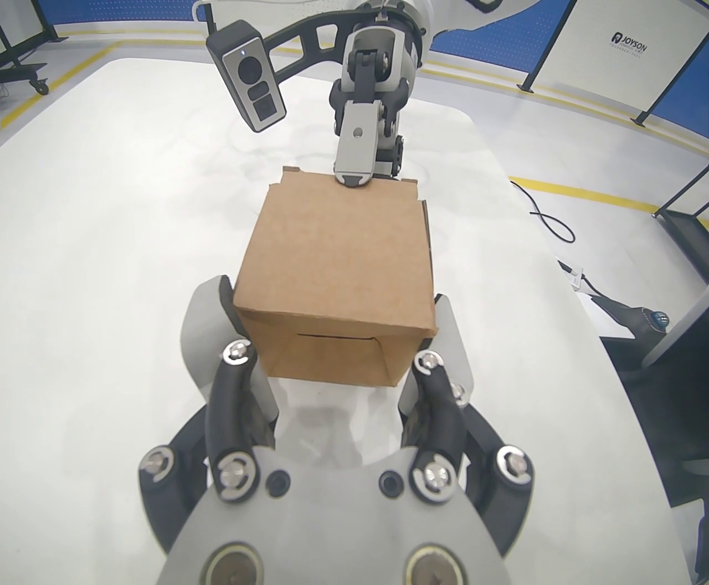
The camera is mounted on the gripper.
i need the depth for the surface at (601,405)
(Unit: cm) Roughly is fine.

18 cm

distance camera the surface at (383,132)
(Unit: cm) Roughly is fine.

18 cm

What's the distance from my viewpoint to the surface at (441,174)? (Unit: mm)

325 mm

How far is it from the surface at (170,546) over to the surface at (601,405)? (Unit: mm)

270 mm

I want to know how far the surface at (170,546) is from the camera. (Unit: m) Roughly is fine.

0.05 m

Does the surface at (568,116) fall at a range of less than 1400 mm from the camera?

Nope

